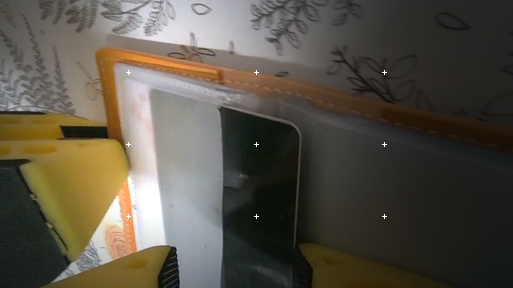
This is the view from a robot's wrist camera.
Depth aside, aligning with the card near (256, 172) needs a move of 5mm right and 23mm up.
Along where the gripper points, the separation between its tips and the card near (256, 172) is 7mm.
